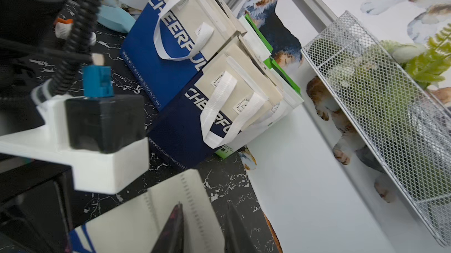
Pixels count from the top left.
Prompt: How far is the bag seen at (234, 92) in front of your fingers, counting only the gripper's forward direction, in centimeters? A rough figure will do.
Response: Roughly 22 centimeters

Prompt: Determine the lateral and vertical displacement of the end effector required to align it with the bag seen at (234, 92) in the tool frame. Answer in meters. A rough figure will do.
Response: 0.04 meters right, then 0.03 meters down

